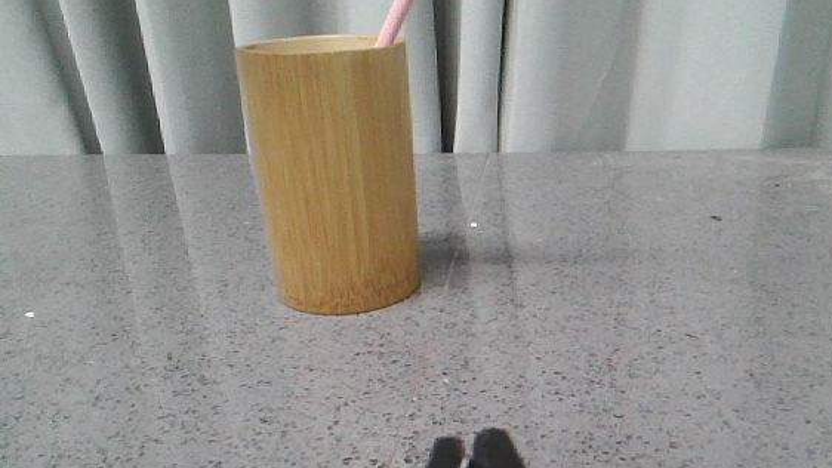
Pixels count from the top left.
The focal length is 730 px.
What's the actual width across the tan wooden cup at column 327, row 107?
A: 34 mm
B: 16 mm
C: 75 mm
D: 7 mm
C: 75 mm

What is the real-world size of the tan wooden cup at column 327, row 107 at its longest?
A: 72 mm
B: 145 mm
B: 145 mm

